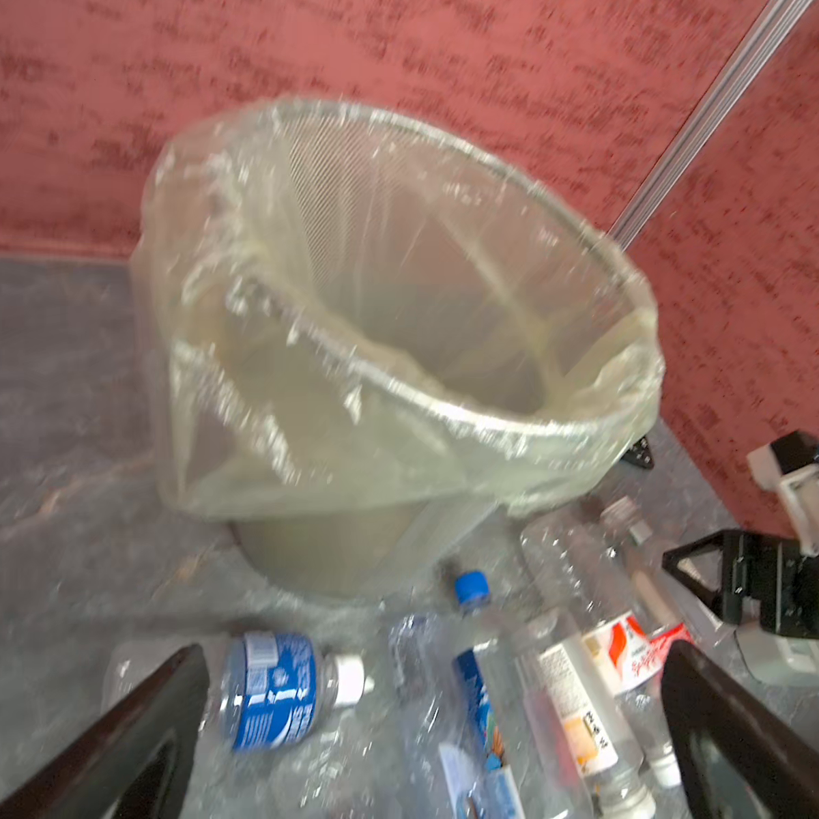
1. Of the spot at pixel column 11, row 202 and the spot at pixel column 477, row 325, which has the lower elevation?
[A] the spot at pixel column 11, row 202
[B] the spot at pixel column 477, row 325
[A]
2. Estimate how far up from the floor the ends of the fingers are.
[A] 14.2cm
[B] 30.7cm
[B]
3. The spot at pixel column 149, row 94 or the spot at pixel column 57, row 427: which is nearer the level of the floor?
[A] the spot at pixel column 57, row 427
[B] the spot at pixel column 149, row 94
[A]
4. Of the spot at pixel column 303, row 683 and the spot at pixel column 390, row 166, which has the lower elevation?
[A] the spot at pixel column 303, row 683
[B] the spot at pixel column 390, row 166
[A]
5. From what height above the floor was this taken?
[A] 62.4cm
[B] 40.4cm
[B]
